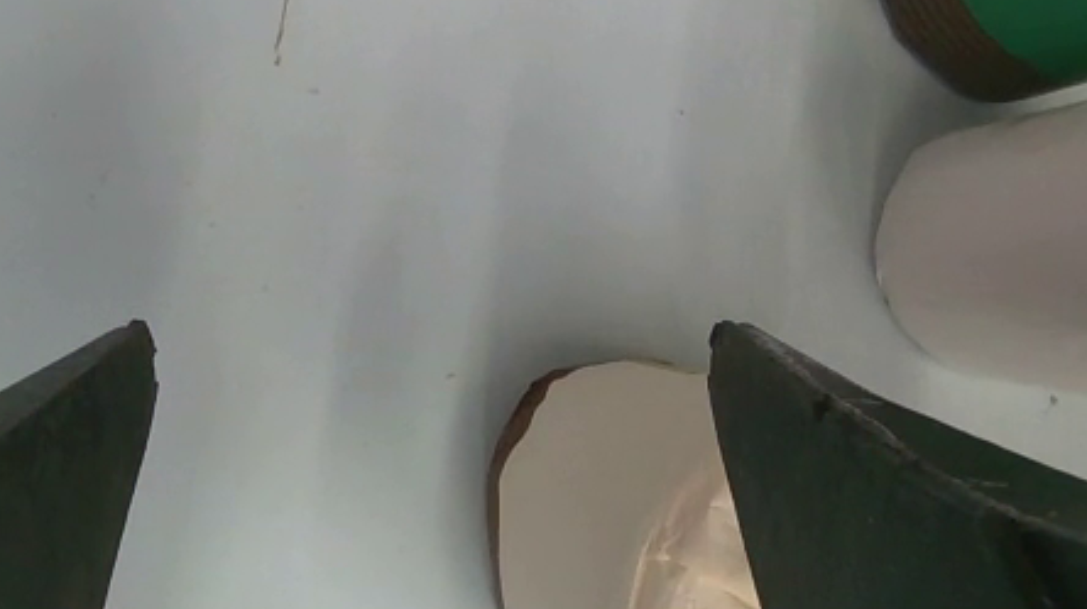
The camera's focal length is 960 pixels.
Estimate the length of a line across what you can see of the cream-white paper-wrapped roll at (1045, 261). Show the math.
Actual size ≈ 9.1 cm
Edges: (1045, 113), (1045, 382)
Size in pixels = 382 - 113 = 269 px
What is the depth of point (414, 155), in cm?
31.0
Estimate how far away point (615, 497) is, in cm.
22.6
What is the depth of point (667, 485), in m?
0.213
